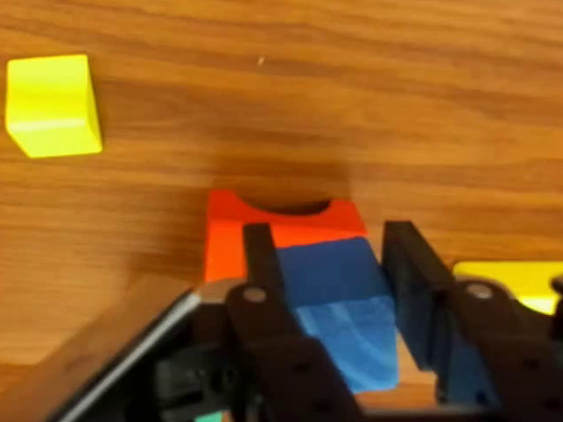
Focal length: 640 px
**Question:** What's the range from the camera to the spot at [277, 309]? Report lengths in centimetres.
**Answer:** I'd estimate 12.2 centimetres.

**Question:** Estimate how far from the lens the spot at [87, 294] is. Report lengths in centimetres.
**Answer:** Its depth is about 27.9 centimetres.

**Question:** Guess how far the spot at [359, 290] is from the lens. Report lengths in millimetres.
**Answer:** Estimated at 160 millimetres.

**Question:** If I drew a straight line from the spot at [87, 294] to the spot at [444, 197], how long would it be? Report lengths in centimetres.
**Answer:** Estimated: 15.9 centimetres.

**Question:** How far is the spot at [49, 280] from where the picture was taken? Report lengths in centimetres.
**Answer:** 27.4 centimetres or so.

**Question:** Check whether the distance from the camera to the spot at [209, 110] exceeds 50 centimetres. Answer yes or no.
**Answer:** no

